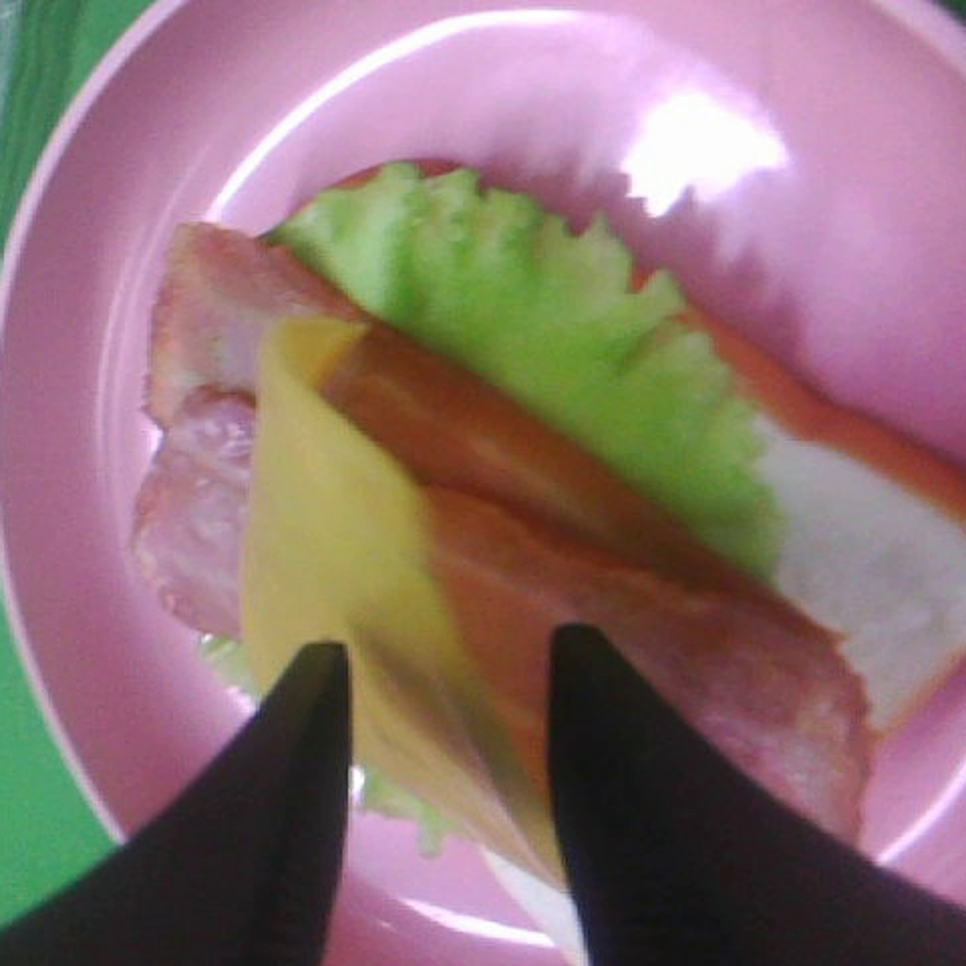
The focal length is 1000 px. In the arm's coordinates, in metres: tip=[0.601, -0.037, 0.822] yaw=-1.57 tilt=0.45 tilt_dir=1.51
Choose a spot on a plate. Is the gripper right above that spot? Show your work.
Plate: at (844, 176)
Going straight down, the gripper lands at: (553, 660)
Error right in the picture ~ 0.027 m
Error up in the picture ~ 0.065 m
Picture right, in the arm's axes = (cos(yaw), sin(yaw)) = (cos(-1.57), sin(-1.57)) = (0.001, -1.000)
Picture up, in the arm's axes = (-sin(yaw), cos(yaw)) = (1.000, 0.001)
Move = error right * picture right + error up * picture up = 0.027 * (0.001, -1.000) + 0.065 * (1.000, 0.001) = (0.065, -0.027) m
Goal = tip + move = (0.601, -0.037) + (0.065, -0.027) = (0.666, -0.064) m
Distance to move = sqrt(0.065**2 + (-0.027)**2) = 0.070 m
Lined up (within 0.02 m)? 0.070 >= 0.02, so no
